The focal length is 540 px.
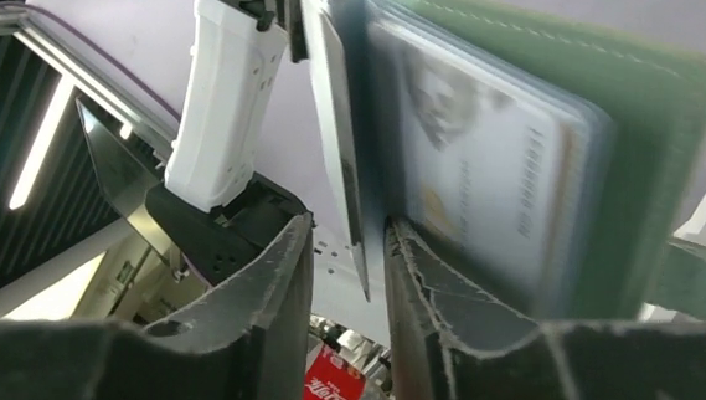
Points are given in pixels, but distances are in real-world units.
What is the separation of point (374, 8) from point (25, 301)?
187.19 inches

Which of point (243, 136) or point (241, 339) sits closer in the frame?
point (241, 339)

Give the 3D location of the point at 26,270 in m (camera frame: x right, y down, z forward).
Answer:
(-2.520, 0.537, 4.165)

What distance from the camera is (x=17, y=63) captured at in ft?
8.683

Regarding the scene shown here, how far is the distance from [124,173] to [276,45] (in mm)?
476

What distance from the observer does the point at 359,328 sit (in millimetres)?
448

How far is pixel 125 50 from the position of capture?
809 millimetres

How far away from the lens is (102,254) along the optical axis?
4.522 m

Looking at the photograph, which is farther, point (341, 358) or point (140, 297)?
point (140, 297)

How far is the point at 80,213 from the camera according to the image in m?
4.335

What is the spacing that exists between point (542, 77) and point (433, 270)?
41 millimetres

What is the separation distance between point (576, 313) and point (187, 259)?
1.282 ft

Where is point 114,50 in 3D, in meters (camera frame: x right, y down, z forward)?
(-0.370, -0.232, 0.816)

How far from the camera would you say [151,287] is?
5.058 meters

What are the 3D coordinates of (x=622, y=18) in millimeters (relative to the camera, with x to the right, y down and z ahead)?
(307, -207, 594)

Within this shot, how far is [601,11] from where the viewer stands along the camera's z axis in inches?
23.51

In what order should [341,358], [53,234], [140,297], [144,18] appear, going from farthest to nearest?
[140,297] → [53,234] → [144,18] → [341,358]

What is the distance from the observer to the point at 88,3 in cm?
79.6

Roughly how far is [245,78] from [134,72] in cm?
52.7

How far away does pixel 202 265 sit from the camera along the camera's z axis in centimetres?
45.8

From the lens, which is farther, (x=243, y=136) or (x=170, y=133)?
(x=170, y=133)

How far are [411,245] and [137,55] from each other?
803 millimetres

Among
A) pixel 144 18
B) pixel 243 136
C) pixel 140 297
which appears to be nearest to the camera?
pixel 243 136
